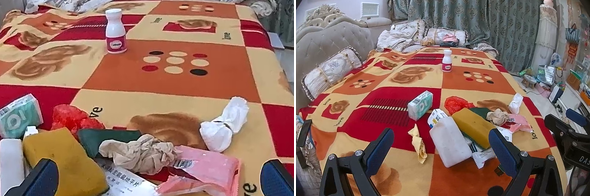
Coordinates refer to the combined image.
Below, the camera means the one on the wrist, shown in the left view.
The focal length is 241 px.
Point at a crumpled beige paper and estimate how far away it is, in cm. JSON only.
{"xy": [144, 152], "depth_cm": 26.4}
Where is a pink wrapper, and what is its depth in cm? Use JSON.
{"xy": [208, 168], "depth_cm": 26.2}
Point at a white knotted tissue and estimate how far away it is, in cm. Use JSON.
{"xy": [224, 125], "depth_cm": 31.7}
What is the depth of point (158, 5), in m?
0.99
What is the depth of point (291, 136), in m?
0.32
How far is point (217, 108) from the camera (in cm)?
38.7
